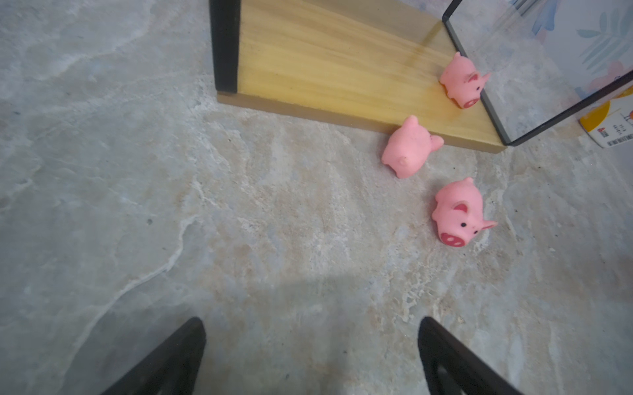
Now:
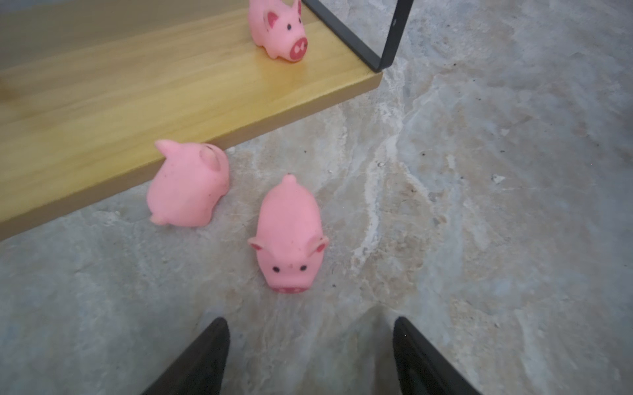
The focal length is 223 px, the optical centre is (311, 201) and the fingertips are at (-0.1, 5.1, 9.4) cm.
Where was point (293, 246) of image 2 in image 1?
[478, 218]
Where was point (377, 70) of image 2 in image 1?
[506, 144]
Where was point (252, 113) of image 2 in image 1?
[435, 126]
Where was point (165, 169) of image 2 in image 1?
[410, 134]
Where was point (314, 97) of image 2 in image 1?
[470, 138]
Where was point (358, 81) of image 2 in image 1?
[494, 144]
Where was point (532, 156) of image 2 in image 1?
[570, 248]
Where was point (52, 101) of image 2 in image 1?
[321, 41]
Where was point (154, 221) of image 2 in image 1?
[403, 161]
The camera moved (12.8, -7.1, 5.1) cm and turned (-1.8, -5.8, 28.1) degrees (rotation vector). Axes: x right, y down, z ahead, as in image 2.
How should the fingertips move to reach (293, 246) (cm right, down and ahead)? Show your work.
In image 1: (478, 218)
Lens distortion: small
Without the rotation = (478, 218) rotated by (1.8, 5.8, -28.1) degrees = (501, 119)
Parallax in x = 501 − 293 = 208 px
Pixels from centre = 501 − 311 = 190 px
Depth = (focal length × move right − pixels from centre × move ahead) / parallax = (223 × 12.8 − 190 × 5.1) / 208 = (2854.4 − 969) / 208 = 1885.4 / 208 = 9.1 cm
Right of the camera = (x − centre x) × depth / focal length = (293 − 311) × 9.1 / 223 = -0.7 cm
Down from the camera = (y − centre y) × depth / focal length = (246 − 201) × 9.1 / 223 = 1.8 cm
From the fingertips = (right, down, depth) − fingertips = (-0.7, 1.8, 9.1) − (-0.1, 5.1, 9.4) = (-0.6, -3.3, -0.3) cm
Would the fingertips close on that exact spot? no
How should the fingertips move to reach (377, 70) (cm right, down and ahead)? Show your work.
In image 1: (506, 144)
Lens distortion: small
Without the rotation = (506, 144) rotated by (1.8, 5.8, -28.1) degrees = (493, 30)
Parallax in x = 493 − 377 = 116 px
Pixels from centre = 493 − 311 = 182 px
Depth = (focal length × move right − pixels from centre × move ahead) / parallax = (223 × 12.8 − 182 × 5.1) / 116 = (2854.4 − 928.2) / 116 = 1926.2 / 116 = 16.6 cm
Right of the camera ≈ 4.9 cm
Down from the camera ≈ -9.2 cm
From the fingertips = (right, down, depth) − fingertips = (4.9, -9.2, 16.6) − (-0.1, 5.1, 9.4) = (5.0, -14.3, 7.2) cm
Would the fingertips close on that exact spot? no
